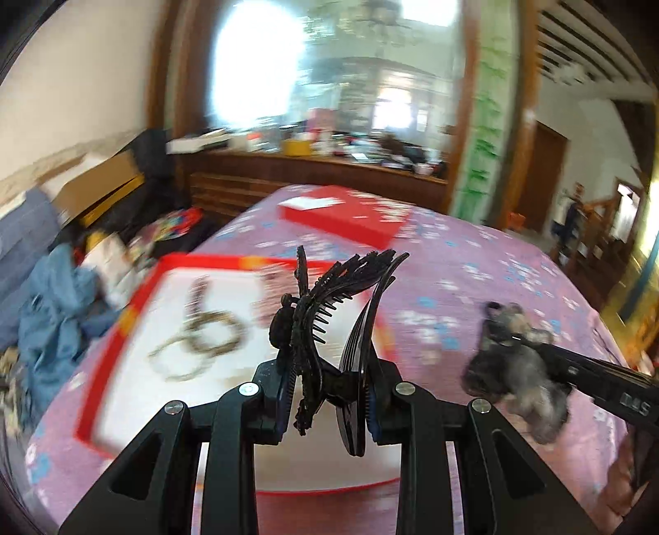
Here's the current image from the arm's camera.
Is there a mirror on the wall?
Yes, a large mirror is on the wall behind the table.
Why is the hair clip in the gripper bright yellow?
It isn't; it's black.
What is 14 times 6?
It's 84.
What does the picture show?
A black gripper holds a dark claw-style hair clip over a table with a purple patterned cover, in a cluttered room with a large mirror.
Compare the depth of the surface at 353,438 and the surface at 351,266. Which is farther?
surface at 351,266
